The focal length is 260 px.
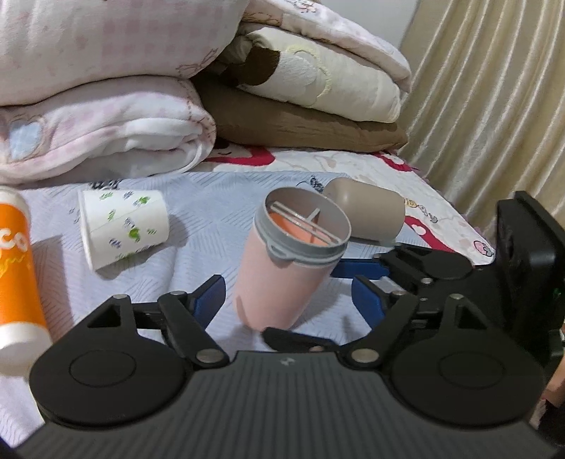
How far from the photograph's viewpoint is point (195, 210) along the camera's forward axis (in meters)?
0.295

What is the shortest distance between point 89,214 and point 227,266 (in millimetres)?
138

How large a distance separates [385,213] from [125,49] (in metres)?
0.372

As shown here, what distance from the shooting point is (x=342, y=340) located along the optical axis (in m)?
0.222

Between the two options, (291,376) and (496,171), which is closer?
(291,376)

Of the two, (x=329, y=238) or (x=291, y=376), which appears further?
(x=329, y=238)

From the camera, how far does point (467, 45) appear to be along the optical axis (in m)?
0.744

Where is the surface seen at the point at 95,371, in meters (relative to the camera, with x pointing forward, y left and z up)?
(0.044, 0.047, -0.038)

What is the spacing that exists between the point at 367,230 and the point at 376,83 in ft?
1.458

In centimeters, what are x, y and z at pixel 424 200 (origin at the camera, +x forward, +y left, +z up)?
(64.4, -37.7, 5.2)

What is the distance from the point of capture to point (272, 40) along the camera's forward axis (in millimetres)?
389

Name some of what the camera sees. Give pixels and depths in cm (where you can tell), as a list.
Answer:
- orange cup (16, 268)
- curtain (494, 99): 70.8 cm
- beige cup (367, 214): 31.7 cm
- white paper cup (124, 230): 18.4 cm
- pink cup (279, 282): 15.4 cm

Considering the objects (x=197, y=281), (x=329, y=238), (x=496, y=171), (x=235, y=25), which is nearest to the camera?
(x=329, y=238)

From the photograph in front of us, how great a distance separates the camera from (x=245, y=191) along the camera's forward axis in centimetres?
35.8

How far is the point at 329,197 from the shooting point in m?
0.329

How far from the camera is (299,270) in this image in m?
0.146

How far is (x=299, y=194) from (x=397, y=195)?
215 millimetres

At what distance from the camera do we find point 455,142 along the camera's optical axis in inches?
35.93
